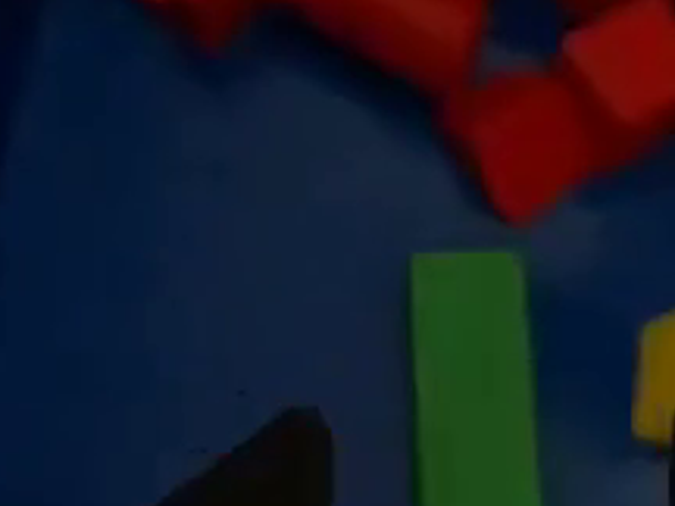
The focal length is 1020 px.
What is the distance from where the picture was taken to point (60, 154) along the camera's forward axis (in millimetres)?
287

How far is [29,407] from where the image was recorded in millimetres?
261

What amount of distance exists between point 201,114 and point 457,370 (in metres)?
0.106

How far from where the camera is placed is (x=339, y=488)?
9.79 inches

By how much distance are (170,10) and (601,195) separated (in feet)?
0.431

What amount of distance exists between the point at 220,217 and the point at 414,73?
65mm

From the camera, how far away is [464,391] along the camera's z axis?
24.1 centimetres

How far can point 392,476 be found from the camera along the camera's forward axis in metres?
0.249

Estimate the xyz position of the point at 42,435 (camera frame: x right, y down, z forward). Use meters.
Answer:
(-0.074, 0.046, 0.258)

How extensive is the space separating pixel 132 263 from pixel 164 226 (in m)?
0.013

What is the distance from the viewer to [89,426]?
10.18 inches

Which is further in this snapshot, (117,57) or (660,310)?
(117,57)

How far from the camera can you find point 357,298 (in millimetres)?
266

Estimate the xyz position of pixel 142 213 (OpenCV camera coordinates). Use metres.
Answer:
(-0.052, -0.010, 0.279)

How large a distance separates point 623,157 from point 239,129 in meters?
0.106

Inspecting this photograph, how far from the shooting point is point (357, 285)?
0.877 feet

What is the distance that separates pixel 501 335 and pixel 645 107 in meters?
0.068

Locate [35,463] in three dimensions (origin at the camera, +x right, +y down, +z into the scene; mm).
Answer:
(-74, 53, 256)

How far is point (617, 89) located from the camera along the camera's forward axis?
0.252m
